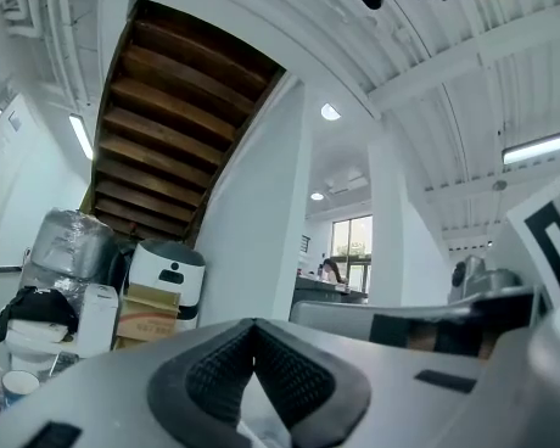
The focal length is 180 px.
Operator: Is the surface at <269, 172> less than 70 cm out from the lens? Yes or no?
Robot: no
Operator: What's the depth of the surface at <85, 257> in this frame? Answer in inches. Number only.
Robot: 31.0
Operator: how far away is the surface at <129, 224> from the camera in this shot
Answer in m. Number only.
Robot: 1.760
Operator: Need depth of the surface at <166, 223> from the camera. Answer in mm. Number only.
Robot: 2020
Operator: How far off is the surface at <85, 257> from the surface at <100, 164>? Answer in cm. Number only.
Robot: 109.4
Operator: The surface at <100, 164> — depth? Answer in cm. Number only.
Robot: 127.2
